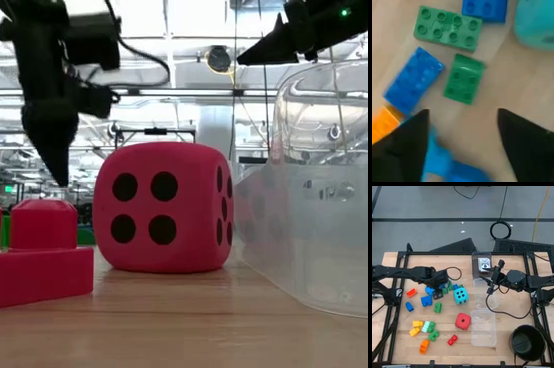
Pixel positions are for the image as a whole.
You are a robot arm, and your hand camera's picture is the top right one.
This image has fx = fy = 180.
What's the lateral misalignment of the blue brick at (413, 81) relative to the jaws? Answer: Left: 4.2 cm.
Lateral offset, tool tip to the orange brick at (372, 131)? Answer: Left: 8.6 cm.
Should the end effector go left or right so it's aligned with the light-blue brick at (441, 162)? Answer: Left.
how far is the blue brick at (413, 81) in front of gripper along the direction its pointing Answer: ~7.5 cm.
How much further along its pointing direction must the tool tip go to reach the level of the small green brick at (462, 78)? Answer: ~7.5 cm.
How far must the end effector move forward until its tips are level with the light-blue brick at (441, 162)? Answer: ~5.0 cm.
